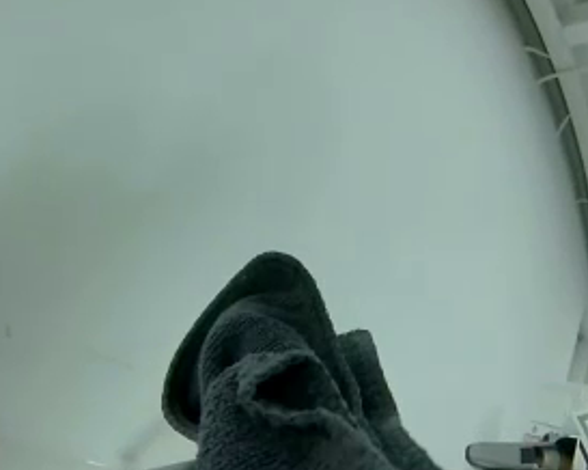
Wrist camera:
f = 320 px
From where this photo was taken, how far away is the surface at x=414, y=249?
Approximately 69.9cm
what is distance of the surface at x=35, y=74 to the camera
Approximately 32.8cm
Check which of the surface at x=134, y=91 and the surface at x=548, y=240 is farther from the camera.
The surface at x=548, y=240
Length of the straight line joining the surface at x=134, y=91 and the surface at x=365, y=39?
Approximately 48.3cm
